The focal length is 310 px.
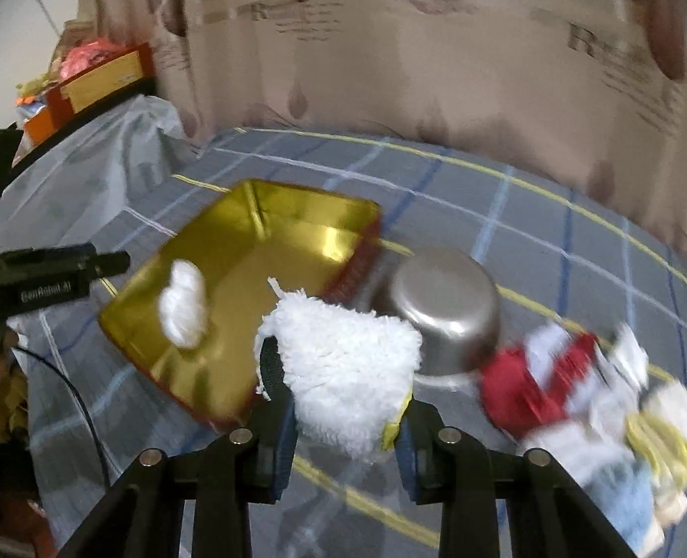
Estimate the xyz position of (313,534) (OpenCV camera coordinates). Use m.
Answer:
(-0.019, 0.156, 0.139)

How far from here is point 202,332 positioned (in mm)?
235

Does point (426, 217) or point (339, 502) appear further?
point (426, 217)

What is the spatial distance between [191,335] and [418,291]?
182 mm

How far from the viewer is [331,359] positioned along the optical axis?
0.335 ft

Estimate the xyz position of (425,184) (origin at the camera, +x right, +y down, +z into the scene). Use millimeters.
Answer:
(111, -128, 392)

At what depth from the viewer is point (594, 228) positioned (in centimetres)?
32.0

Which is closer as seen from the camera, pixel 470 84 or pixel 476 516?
pixel 476 516

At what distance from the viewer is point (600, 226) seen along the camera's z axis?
321mm

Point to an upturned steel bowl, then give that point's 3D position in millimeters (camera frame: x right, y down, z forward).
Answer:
(446, 310), at (72, 21, 206)

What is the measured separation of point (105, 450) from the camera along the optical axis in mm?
169

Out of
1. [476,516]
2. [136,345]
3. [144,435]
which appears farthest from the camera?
[136,345]

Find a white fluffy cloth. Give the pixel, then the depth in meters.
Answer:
[346,360], 0.101 meters

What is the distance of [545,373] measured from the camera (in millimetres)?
173

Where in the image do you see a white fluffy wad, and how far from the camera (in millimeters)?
(183,305), 227 millimeters

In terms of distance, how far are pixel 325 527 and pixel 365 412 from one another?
0.125 metres

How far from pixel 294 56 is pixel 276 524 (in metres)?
0.665

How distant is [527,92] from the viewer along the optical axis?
314mm

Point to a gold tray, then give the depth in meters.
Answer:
(227,260), 0.313 meters

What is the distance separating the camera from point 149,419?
191 mm

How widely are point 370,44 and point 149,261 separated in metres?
0.438
